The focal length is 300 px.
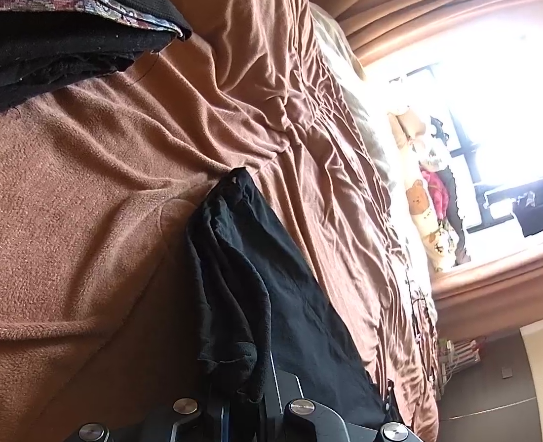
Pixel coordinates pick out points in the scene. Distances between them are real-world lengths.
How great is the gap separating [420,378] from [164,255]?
82.2 cm

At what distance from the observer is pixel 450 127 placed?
2003 mm

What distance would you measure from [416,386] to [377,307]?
0.36 metres

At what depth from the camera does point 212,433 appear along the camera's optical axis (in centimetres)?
6.4

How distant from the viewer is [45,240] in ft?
0.39

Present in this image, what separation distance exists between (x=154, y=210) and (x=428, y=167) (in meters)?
1.72

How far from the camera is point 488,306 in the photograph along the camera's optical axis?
1.55m

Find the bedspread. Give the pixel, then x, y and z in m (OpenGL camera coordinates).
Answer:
(16, 246), at (-0.118, -0.007, -0.104)

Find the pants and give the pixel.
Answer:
[287,281]

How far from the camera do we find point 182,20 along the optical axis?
169mm

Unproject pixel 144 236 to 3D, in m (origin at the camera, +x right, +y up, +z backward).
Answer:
(-0.078, -0.008, -0.176)

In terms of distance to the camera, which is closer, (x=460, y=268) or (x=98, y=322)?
(x=98, y=322)

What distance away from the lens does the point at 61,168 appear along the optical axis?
0.14 meters

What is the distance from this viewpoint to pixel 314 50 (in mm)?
708

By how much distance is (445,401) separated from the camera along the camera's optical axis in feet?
5.00

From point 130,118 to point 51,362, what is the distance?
6.54 inches

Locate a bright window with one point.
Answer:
(509, 98)

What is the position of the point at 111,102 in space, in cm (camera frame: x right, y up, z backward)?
(-10.9, 8.9, -18.3)

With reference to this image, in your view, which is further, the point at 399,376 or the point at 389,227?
the point at 389,227

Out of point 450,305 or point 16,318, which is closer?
point 16,318
